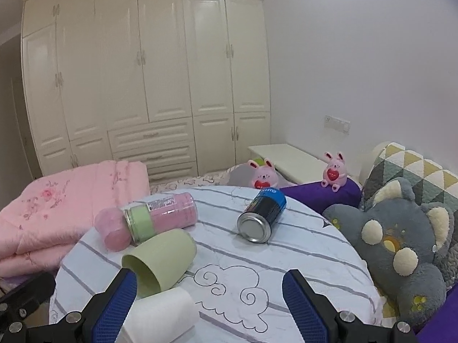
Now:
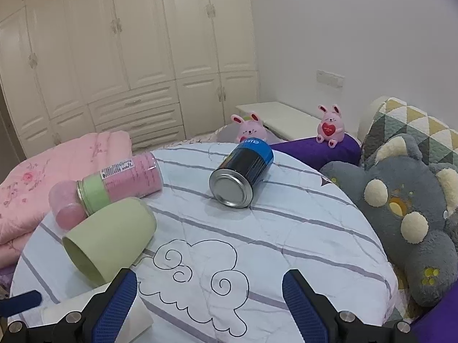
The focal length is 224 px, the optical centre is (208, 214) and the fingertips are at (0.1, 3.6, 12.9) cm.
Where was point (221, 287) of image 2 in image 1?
[248, 299]
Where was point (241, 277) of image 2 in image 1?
[263, 292]
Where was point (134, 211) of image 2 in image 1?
[182, 240]
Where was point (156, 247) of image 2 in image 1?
[195, 269]
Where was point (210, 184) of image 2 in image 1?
[237, 224]
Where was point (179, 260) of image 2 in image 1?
[215, 279]
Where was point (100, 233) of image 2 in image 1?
[159, 254]
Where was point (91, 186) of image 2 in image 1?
[139, 216]
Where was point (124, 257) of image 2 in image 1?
[175, 274]
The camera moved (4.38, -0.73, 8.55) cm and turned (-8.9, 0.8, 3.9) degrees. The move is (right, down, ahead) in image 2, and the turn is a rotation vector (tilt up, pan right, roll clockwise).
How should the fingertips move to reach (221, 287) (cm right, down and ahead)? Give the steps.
Same point in image 1: (248, 299)
Lens distortion: too large to triangulate
Estimated depth ≈ 21.9 cm
Right of the camera ≈ 1.4 cm
Down from the camera ≈ 7.5 cm
From the fingertips = (right, down, depth) - fingertips = (1.4, 7.5, 21.9) - (0.1, 3.6, 12.9) = (1.3, 3.9, 9.0) cm
Between the fingers? no
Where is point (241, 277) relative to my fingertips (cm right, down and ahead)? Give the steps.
Same point in image 1: (263, 292)
Lens distortion: too large to triangulate
Estimated depth ≈ 22.5 cm
Right of the camera ≈ 3.5 cm
Down from the camera ≈ 6.6 cm
From the fingertips = (right, down, depth) - fingertips = (3.5, 6.6, 22.5) - (0.1, 3.6, 12.9) = (3.4, 3.0, 9.6) cm
Between the fingers? no
